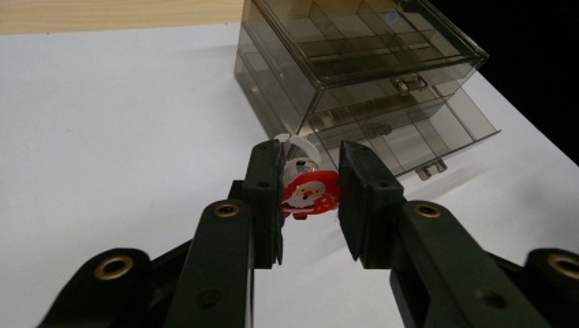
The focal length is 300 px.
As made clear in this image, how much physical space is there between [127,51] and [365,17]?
27.3cm

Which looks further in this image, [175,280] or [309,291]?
[309,291]

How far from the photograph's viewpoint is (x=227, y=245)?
0.203ft

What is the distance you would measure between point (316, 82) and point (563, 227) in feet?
1.214

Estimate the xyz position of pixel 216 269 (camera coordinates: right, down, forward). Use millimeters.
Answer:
(-14, 20, 55)

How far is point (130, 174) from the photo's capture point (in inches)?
10.00

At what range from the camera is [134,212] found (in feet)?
0.779

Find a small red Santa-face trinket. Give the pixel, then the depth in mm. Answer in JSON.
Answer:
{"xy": [312, 193], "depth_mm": 106}

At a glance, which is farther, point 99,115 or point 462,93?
point 462,93

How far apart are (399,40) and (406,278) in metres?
0.338

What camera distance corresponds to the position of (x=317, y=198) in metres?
0.109

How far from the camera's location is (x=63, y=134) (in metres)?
0.255

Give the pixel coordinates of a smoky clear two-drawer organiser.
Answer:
[354, 75]

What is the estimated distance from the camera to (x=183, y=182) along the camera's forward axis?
263 millimetres

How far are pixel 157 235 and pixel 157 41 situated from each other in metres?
0.238

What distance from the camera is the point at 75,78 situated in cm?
29.2

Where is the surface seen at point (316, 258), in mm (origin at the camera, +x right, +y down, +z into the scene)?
(23, 81, 254)

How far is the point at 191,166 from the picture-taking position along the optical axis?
0.273m

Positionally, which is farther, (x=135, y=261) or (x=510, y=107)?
(x=510, y=107)
